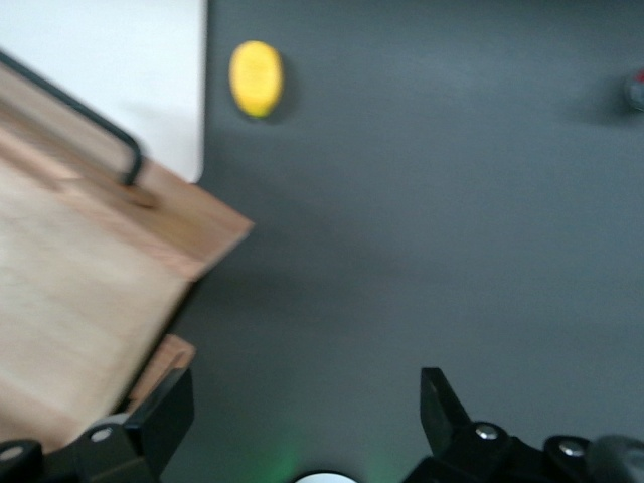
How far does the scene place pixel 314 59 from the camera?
0.48 m

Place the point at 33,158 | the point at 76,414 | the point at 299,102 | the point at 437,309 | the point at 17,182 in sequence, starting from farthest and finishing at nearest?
the point at 437,309 > the point at 299,102 > the point at 76,414 > the point at 17,182 > the point at 33,158

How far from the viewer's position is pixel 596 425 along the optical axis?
61.2 centimetres

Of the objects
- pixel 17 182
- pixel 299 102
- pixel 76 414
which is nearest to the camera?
pixel 17 182

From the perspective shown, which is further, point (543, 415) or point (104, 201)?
point (543, 415)

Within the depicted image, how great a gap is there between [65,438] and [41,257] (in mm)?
189

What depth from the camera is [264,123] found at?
0.50 metres

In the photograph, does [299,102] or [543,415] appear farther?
[543,415]

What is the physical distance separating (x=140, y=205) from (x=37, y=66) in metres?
0.38

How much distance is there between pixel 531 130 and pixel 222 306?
48.6 centimetres

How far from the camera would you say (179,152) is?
50.9 centimetres

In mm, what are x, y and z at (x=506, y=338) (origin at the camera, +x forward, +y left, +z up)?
(574, -268, -144)

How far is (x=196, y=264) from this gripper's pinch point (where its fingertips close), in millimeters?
120

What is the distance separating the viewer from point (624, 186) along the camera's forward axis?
508 mm

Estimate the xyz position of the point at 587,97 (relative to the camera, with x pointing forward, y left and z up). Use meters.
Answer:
(0.479, -0.325, 0.181)

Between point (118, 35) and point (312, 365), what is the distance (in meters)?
0.52

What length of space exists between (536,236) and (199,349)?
0.52 m

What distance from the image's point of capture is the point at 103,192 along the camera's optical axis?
24.5cm

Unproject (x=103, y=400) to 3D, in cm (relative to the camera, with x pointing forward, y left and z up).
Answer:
(33.2, 19.4, -13.8)

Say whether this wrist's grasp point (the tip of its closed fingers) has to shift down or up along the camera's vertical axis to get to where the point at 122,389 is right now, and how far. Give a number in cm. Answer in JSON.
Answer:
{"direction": "down", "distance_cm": 7.0}

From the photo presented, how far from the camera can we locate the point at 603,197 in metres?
0.51

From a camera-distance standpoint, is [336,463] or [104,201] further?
[336,463]

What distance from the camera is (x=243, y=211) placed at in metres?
0.53

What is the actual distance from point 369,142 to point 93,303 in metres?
0.36

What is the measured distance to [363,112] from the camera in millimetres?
491

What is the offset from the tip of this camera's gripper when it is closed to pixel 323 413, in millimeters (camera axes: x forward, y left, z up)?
(465, -4, -222)

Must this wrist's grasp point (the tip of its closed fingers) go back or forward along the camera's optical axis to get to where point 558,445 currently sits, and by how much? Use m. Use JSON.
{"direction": "back", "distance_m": 0.064}
